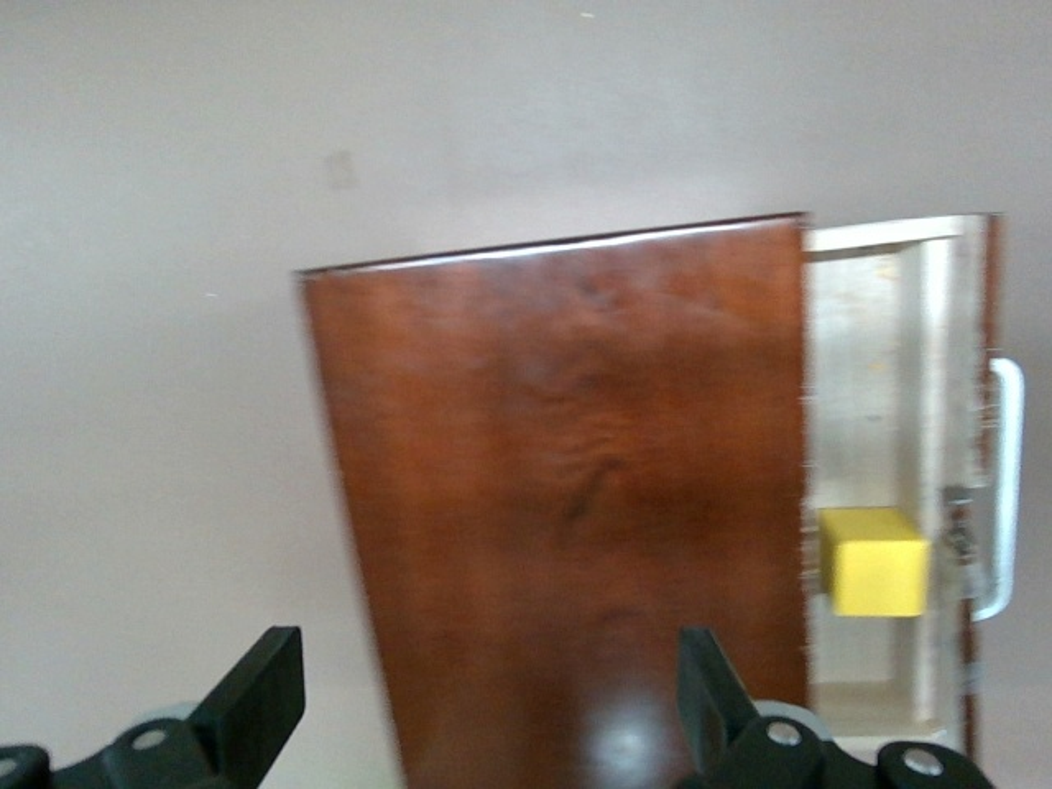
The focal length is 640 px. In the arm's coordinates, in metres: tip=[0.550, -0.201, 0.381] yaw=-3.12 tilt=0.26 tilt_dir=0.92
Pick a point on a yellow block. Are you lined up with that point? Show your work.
Yellow block: pixel (875, 554)
Where the gripper would land: (565, 423)
Gap right in the picture ≈ 0.173 m
Gap up in the picture ≈ -0.085 m
Picture right, in the arm's axes = (cos(yaw), sin(yaw)) = (cos(-3.12), sin(-3.12)) = (-1.000, -0.022)
Picture up, in the arm's axes = (-sin(yaw), cos(yaw)) = (0.022, -1.000)
Move = gap right * picture right + gap up * picture up = 0.173 * (-1.000, -0.022) + (-0.085) * (0.022, -1.000) = (-0.175, 0.081) m
Goal = tip + move = (0.550, -0.201) + (-0.175, 0.081) = (0.375, -0.120) m
Length of the move = sqrt((-0.175)^2 + 0.081^2) = 0.193 m
Lined up (within 0.02 m)? 0.193 >= 0.02, so no
